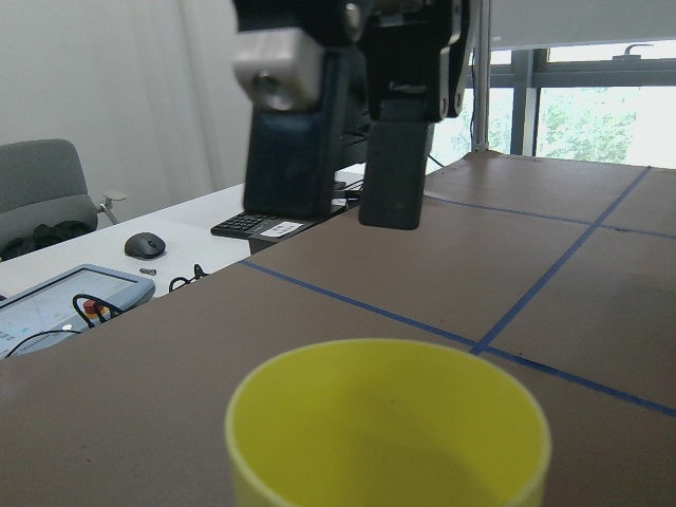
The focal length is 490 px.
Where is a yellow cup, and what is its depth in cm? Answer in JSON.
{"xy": [349, 423], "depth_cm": 14.2}
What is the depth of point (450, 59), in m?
0.20
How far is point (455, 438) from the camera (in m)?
0.13
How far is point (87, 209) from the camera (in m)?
2.11
